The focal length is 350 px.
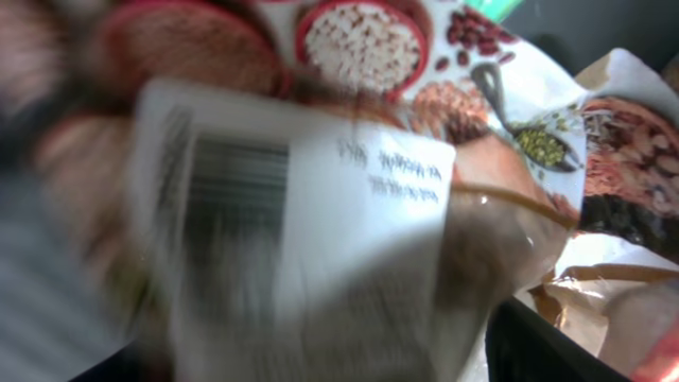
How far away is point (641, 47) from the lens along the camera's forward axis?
8.3cm

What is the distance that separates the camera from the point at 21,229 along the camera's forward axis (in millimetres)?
90

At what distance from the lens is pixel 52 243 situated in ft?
0.31

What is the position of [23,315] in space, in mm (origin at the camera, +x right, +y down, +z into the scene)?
(-93, 36, 100)

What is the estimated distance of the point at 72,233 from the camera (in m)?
0.09

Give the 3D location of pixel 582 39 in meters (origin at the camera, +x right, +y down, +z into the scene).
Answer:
(0.058, -0.037, 0.082)

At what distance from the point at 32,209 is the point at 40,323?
3.8 centimetres

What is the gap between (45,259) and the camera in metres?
0.10

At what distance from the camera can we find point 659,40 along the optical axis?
0.08 m

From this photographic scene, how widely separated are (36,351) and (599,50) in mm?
179

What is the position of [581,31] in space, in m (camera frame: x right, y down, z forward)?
(0.057, -0.038, 0.081)

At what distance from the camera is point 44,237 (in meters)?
0.09

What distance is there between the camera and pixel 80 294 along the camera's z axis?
0.324 ft

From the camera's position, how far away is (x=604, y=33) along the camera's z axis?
81 mm
